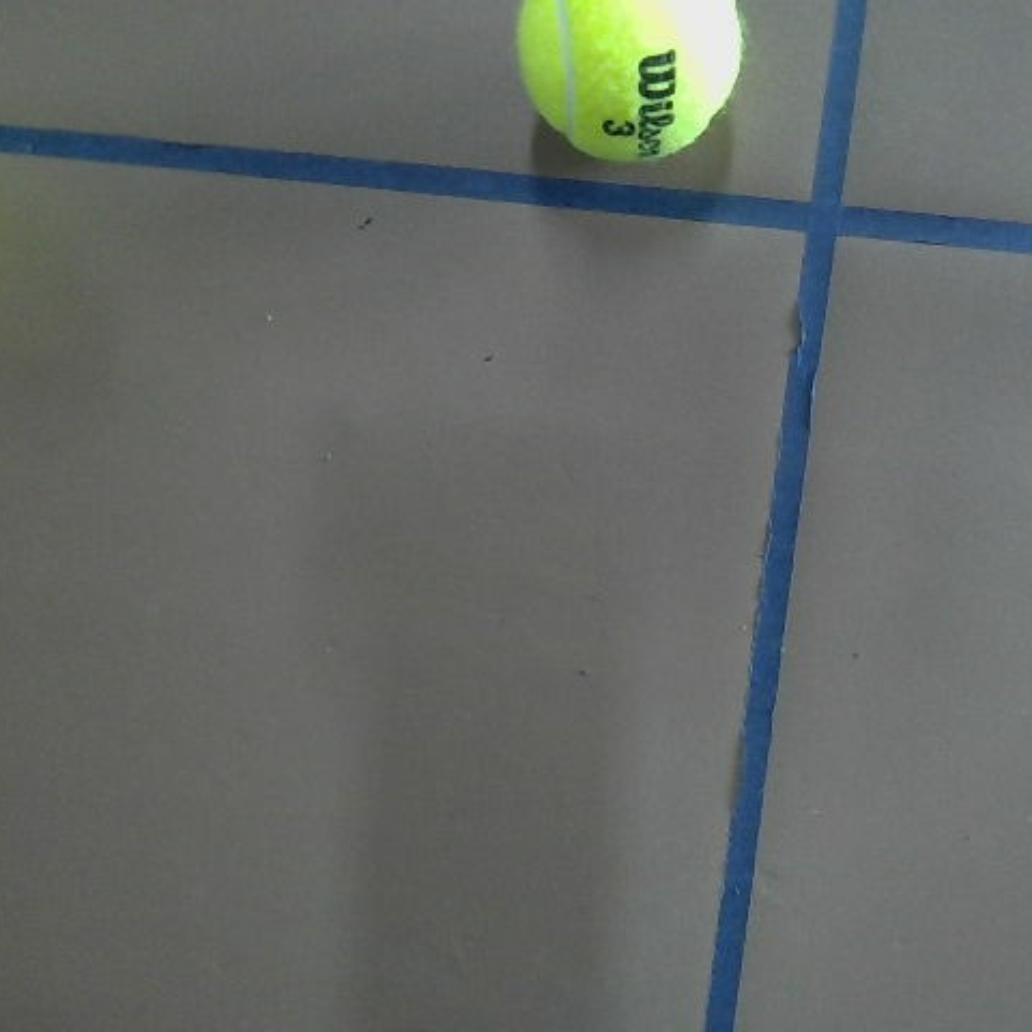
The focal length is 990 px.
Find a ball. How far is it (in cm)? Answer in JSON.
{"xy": [631, 76], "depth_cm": 28.5}
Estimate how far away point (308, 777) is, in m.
0.361
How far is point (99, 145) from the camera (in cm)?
36.1
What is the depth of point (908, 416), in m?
0.340
